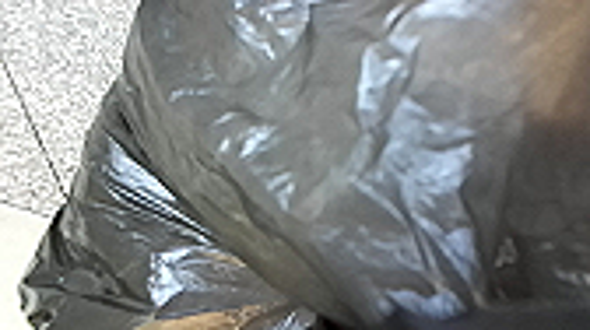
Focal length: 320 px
how far is the surface at [71, 33] from the surface at [15, 117] in real life
A. 40 centimetres
B. 21 centimetres
C. 11 centimetres
Answer: B.
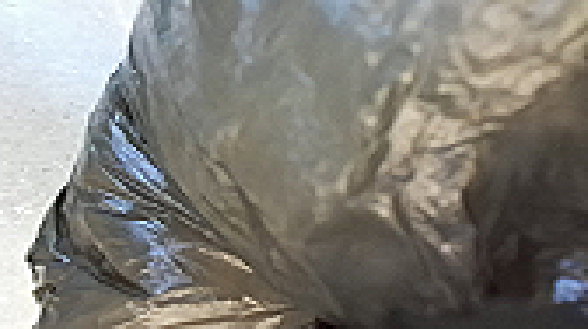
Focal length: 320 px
how far is the surface at [5, 138] from the surface at [575, 29] in real life
A. 27 centimetres
B. 56 centimetres
Answer: B.
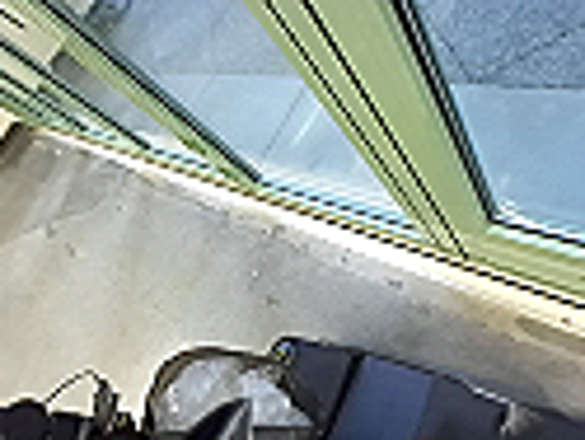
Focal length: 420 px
how far is the surface at [35, 311] from the indoor floor at pixel [109, 259] in real life
A. 60 centimetres
B. 108 centimetres
Answer: A.
